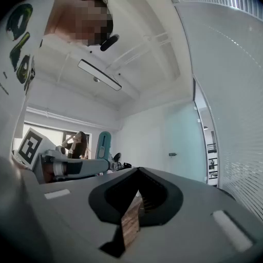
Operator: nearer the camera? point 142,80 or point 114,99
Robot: Point 142,80
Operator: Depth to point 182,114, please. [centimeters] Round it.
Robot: 177 centimeters
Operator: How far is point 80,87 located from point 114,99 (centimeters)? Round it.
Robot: 142 centimeters
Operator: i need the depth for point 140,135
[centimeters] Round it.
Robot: 256 centimeters
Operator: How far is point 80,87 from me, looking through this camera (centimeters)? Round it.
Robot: 237 centimeters
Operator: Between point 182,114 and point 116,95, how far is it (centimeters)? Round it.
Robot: 252 centimeters
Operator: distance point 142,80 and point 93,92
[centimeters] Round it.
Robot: 188 centimeters
